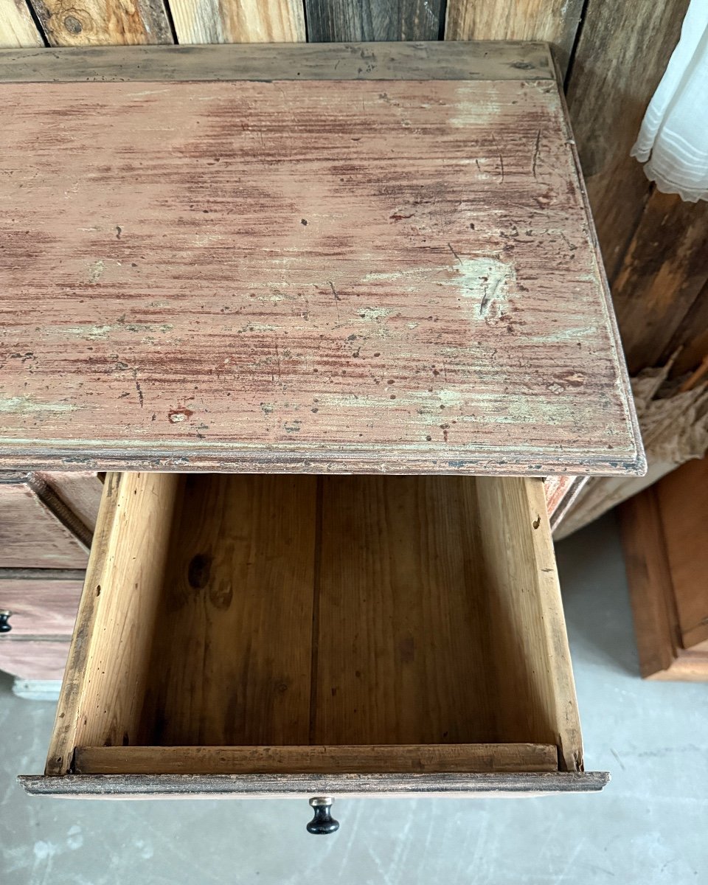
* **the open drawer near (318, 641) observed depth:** 28.4 inches
